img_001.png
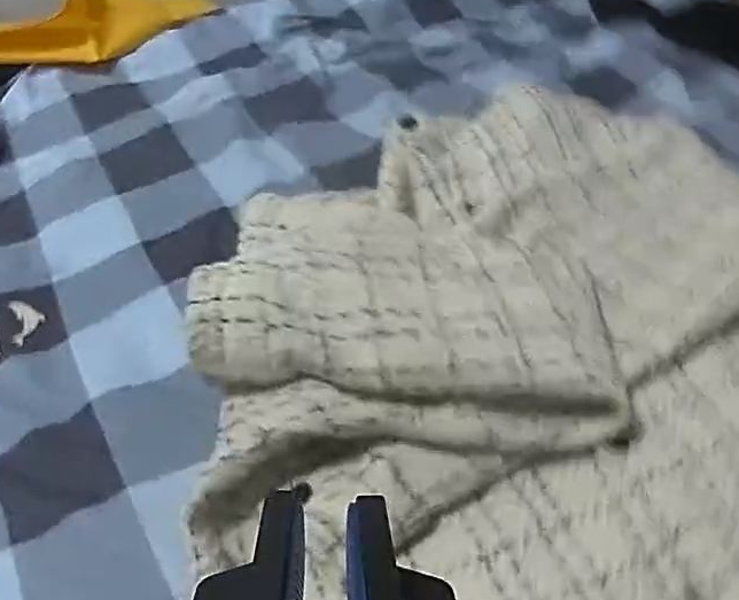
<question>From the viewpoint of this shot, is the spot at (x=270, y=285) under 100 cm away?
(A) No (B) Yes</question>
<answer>(B) Yes</answer>
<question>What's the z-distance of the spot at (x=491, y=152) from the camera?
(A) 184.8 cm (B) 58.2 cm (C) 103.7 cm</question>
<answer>(B) 58.2 cm</answer>
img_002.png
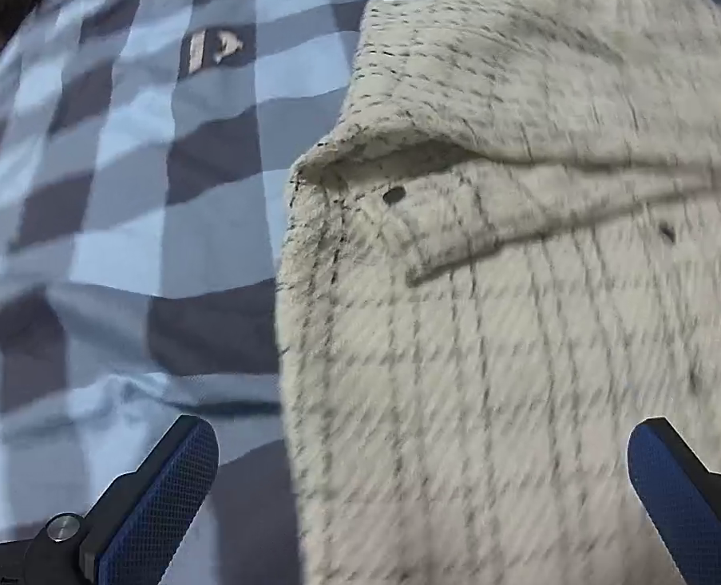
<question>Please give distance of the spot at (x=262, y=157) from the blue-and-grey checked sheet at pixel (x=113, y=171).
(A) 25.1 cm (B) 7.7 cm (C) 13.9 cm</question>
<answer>(C) 13.9 cm</answer>
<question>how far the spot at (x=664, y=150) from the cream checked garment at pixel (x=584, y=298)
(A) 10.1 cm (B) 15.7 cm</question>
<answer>(B) 15.7 cm</answer>
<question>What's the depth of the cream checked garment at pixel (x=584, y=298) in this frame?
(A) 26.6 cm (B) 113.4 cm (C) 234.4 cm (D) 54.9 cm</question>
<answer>(A) 26.6 cm</answer>
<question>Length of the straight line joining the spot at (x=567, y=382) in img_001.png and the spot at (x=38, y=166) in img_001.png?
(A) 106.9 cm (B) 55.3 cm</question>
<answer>(B) 55.3 cm</answer>
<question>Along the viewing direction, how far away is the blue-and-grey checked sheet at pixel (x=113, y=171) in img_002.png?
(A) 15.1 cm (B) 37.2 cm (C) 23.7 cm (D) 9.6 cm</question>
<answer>(B) 37.2 cm</answer>
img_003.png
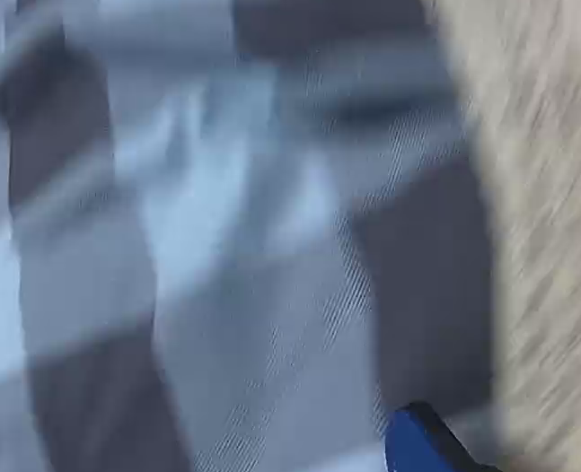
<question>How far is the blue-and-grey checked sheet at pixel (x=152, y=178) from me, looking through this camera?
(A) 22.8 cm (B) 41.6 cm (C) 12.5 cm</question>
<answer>(A) 22.8 cm</answer>
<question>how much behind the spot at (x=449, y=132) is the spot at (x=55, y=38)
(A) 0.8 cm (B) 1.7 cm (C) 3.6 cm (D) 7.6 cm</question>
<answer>(D) 7.6 cm</answer>
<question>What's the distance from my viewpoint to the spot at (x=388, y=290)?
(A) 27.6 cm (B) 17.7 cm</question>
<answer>(B) 17.7 cm</answer>
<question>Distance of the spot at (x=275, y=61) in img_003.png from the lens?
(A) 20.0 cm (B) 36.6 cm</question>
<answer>(A) 20.0 cm</answer>
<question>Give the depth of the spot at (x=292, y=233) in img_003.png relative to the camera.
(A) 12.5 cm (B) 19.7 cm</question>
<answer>(B) 19.7 cm</answer>
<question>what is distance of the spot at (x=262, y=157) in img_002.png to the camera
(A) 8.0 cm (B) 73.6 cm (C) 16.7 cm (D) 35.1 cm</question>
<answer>(D) 35.1 cm</answer>
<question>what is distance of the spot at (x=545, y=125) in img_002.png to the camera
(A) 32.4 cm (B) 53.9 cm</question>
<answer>(A) 32.4 cm</answer>
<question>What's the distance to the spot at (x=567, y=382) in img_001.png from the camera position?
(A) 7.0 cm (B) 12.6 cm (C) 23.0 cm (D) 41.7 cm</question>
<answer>(D) 41.7 cm</answer>
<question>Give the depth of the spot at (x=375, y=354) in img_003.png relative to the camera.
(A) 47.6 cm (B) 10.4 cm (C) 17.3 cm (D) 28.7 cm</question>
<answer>(C) 17.3 cm</answer>
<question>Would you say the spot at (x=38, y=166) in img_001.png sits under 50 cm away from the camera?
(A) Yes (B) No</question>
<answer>(B) No</answer>
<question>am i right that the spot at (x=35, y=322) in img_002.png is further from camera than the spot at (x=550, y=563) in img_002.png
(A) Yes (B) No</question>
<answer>(A) Yes</answer>
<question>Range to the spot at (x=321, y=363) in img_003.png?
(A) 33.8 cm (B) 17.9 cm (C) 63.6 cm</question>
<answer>(B) 17.9 cm</answer>
